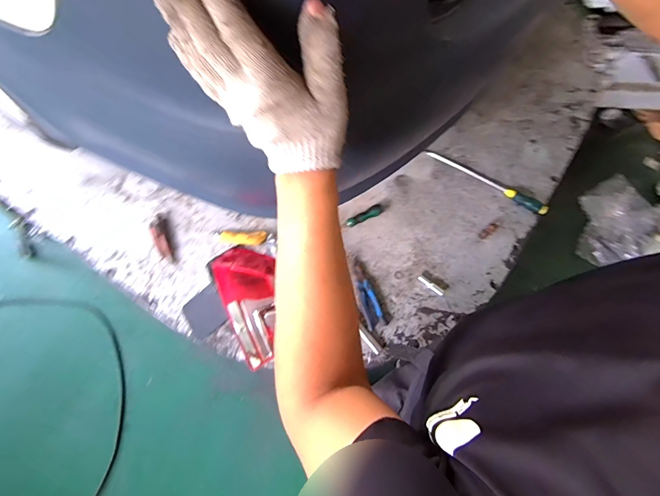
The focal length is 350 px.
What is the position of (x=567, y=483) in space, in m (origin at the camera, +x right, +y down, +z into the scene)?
(0.114, 0.113, 0.171)

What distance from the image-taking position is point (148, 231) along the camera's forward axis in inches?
39.63

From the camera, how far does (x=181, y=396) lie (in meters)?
1.534

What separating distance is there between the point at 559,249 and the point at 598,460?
1.670 m

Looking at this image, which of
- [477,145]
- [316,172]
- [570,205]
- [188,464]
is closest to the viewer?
[316,172]

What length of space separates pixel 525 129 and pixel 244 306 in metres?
1.076

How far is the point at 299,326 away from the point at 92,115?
49.9 cm

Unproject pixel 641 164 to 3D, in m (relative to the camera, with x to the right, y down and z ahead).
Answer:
(1.543, -0.412, 1.759)

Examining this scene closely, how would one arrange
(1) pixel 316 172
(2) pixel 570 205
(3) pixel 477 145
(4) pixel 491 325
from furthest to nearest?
(2) pixel 570 205, (3) pixel 477 145, (4) pixel 491 325, (1) pixel 316 172

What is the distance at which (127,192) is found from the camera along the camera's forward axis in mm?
1014

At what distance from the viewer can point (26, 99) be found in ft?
1.841

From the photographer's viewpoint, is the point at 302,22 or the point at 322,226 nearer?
the point at 302,22

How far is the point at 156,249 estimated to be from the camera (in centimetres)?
97.6

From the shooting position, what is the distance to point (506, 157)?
115.2 cm

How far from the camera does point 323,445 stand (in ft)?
1.017

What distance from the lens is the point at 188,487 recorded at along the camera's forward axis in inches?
56.86

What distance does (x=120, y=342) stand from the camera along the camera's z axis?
1.470 metres

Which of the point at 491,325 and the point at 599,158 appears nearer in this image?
the point at 491,325

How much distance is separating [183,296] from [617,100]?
6.042ft

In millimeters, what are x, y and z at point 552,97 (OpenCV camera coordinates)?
(784, -527, 1247)

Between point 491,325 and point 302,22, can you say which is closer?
point 302,22

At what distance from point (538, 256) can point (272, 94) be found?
159.9 cm

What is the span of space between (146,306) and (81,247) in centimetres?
24.7
